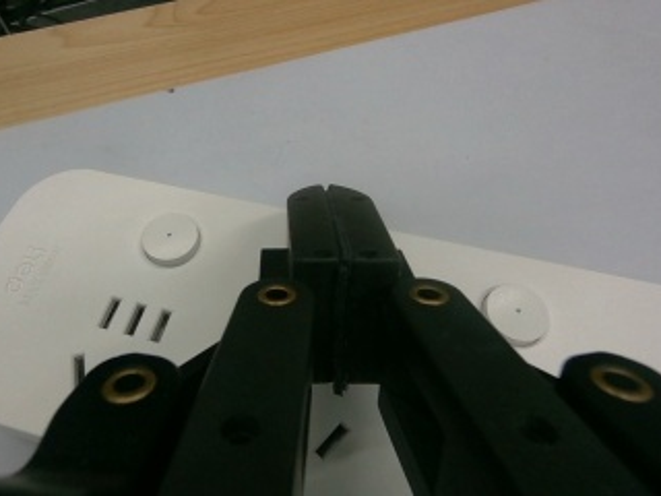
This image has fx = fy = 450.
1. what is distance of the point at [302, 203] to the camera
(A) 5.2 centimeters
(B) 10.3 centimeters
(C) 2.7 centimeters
(B) 10.3 centimeters
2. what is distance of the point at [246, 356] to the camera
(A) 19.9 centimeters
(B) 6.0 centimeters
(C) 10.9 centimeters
(B) 6.0 centimeters
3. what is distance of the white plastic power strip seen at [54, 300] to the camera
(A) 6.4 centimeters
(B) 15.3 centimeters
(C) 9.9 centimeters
(C) 9.9 centimeters
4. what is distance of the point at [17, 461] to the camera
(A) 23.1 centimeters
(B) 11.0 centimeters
(B) 11.0 centimeters
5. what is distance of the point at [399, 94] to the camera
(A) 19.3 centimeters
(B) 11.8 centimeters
(A) 19.3 centimeters
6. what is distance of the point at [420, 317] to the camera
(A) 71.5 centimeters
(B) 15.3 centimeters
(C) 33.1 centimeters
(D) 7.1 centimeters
(D) 7.1 centimeters
